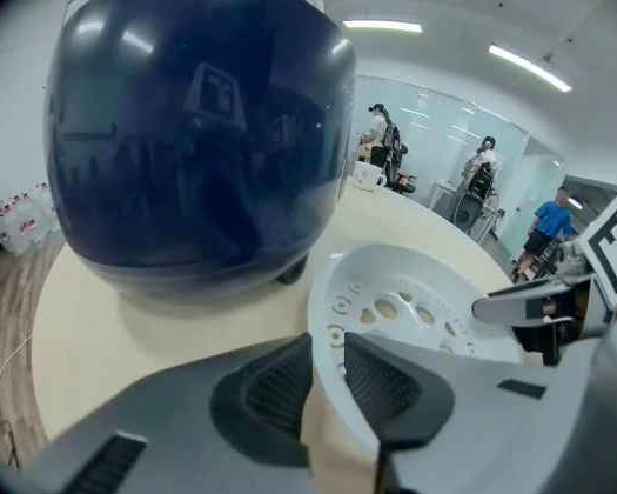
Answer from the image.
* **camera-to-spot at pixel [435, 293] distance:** 163 millimeters
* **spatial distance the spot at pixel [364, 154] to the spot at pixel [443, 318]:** 3096 millimeters
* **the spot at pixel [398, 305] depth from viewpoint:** 153 millimeters
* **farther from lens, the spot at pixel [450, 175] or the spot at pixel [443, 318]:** The spot at pixel [450, 175]
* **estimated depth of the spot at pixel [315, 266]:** 232 millimeters
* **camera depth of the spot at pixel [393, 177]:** 2454 millimeters
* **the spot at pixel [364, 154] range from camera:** 2663 millimeters
